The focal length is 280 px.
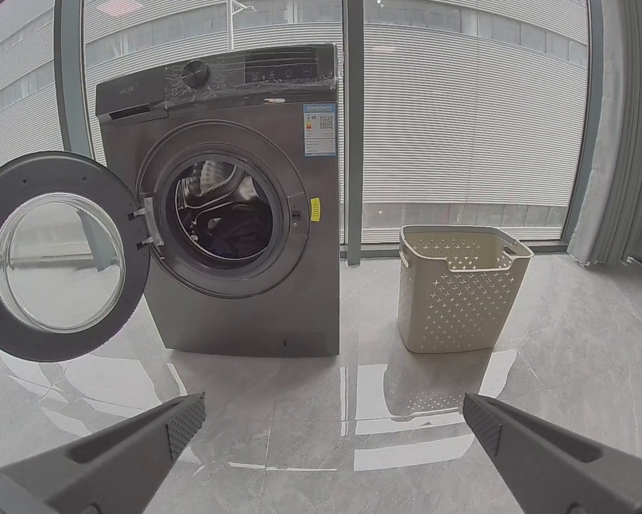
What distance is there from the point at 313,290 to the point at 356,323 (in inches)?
13.68

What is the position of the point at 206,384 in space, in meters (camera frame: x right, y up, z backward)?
(-0.341, -0.378, -0.752)

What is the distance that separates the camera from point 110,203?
0.54 metres

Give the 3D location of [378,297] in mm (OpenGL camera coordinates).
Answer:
(240, -169, -1149)

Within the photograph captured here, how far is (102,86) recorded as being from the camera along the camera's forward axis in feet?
1.64

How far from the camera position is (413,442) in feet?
1.88

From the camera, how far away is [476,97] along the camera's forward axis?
44.30 inches

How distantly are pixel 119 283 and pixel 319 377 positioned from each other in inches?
23.38

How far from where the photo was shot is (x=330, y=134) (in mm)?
556

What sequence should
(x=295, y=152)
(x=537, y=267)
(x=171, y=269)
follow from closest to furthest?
1. (x=295, y=152)
2. (x=171, y=269)
3. (x=537, y=267)

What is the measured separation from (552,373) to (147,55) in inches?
84.27

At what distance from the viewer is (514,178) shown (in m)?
1.33

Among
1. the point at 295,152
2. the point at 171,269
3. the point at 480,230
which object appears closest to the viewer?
the point at 295,152

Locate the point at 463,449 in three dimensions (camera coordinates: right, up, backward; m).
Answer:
(0.338, -0.461, -0.534)

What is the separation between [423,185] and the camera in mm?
1342

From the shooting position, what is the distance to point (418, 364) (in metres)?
0.80

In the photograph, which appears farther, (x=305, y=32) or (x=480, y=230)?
(x=305, y=32)

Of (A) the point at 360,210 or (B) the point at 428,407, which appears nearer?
(B) the point at 428,407

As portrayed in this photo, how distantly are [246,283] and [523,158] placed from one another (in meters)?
1.55

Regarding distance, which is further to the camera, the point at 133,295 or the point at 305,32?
the point at 305,32

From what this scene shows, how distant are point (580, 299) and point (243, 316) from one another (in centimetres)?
147.5

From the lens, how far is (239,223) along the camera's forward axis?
30.80 inches

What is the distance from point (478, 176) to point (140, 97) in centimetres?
148.8
